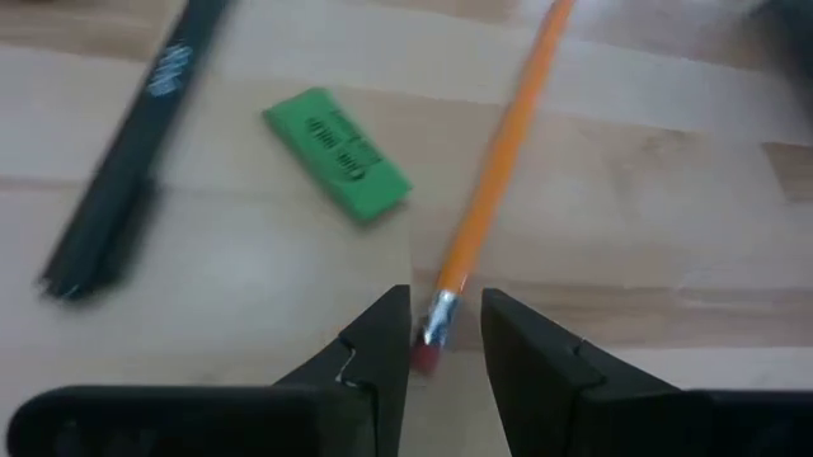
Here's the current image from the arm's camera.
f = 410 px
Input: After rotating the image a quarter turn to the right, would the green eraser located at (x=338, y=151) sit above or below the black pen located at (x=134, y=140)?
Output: below
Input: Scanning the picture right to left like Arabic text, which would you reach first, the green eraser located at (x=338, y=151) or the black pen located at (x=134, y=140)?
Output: the green eraser
